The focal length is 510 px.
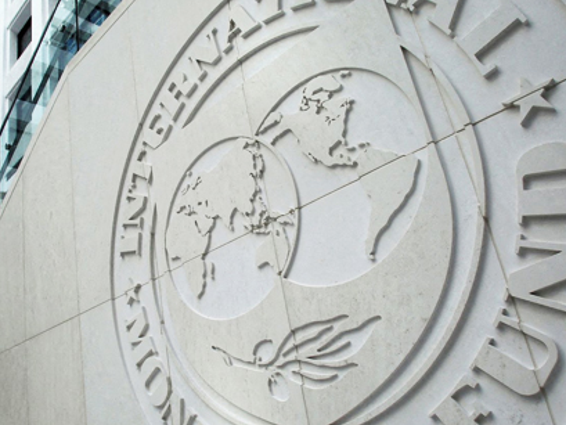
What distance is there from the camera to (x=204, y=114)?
3446 mm

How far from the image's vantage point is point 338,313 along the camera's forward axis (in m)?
2.59

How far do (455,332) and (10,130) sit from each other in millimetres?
5918

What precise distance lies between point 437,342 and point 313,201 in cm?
97

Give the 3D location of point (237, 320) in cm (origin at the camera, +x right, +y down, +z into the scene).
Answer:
(-28, 64, 302)

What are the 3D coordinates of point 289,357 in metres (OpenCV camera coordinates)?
(0.03, 0.77, 2.73)

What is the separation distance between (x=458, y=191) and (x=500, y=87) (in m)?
0.45

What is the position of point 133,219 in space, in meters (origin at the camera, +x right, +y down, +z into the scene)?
(-1.14, 0.05, 3.78)

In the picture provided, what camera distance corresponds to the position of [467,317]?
2169 mm

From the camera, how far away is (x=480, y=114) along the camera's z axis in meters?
2.28

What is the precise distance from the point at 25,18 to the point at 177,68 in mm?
11793

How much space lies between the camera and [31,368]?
176 inches

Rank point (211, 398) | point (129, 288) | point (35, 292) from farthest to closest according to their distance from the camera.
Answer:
point (35, 292)
point (129, 288)
point (211, 398)

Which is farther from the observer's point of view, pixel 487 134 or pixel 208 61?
pixel 208 61

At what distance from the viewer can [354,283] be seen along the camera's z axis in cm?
256

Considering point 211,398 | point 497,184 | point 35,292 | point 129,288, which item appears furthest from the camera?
point 35,292

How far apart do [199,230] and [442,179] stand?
1.62 meters

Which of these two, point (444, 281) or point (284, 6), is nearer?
point (444, 281)

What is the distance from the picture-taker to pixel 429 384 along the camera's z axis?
7.28ft

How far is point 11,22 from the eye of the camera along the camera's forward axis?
13162mm

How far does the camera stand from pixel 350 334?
2.53m

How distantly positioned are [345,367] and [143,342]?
5.26ft

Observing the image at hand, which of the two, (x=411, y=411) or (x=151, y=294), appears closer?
(x=411, y=411)
